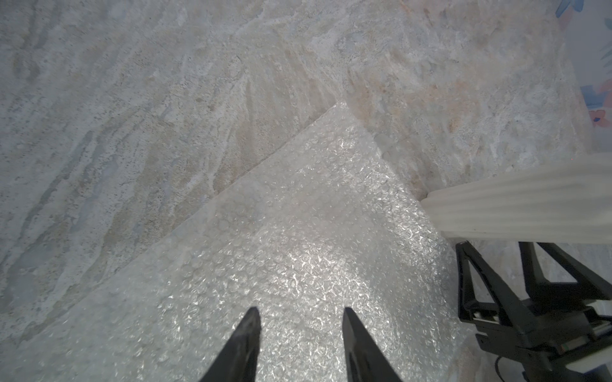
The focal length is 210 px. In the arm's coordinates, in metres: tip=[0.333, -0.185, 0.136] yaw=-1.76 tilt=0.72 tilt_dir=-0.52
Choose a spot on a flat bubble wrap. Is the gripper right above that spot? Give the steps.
Flat bubble wrap: pixel (297, 231)
Going straight down, the gripper lands at: (268, 274)
Gap right in the image ≈ 0.029 m
Gap up in the image ≈ 0.038 m
Image right, in the arm's axes = (cos(yaw), sin(yaw)) = (cos(-1.76), sin(-1.76)) = (-0.188, -0.982)
Image up, in the arm's axes = (-sin(yaw), cos(yaw)) = (0.982, -0.188)
Move = gap right × image right + gap up × image up = 0.029 × (-0.188, -0.982) + 0.038 × (0.982, -0.188) = (0.032, -0.036) m
Target = tip + move = (0.333, -0.185) + (0.032, -0.036) = (0.365, -0.221) m
Length of the move = √(0.032² + (-0.036)²) = 0.048 m
Lined up (within 0.02 m)? 0.048 ≥ 0.02, so no
